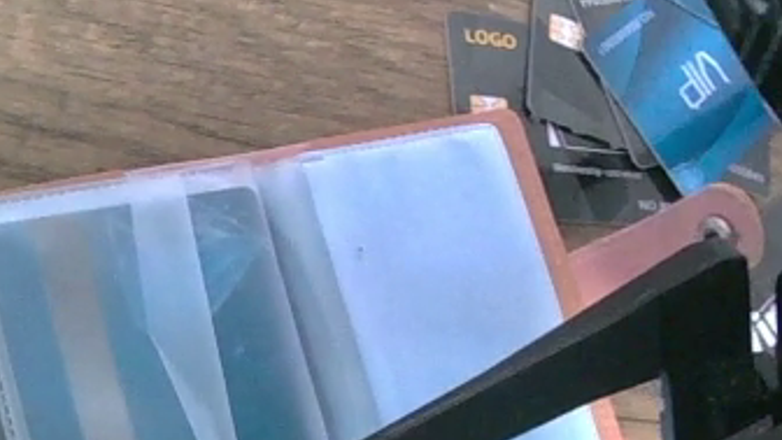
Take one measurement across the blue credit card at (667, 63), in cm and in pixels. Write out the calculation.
Actual size ≈ 5.5 cm
Opposite edges: (627, 7), (737, 163)
Size in pixels = √((737 - 627)² + (163 - 7)²) = 191 px
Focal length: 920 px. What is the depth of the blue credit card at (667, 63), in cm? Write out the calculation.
Distance from the camera = focal length × actual size / size in pixels = 920 × 5.5 / 191 = 26.5 cm
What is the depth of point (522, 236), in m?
0.214
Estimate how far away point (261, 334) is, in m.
0.179
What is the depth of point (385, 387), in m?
0.189
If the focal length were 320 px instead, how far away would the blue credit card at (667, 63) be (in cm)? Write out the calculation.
Distance from the camera = focal length × actual size / size in pixels = 320 × 5.5 / 191 = 9.2 cm
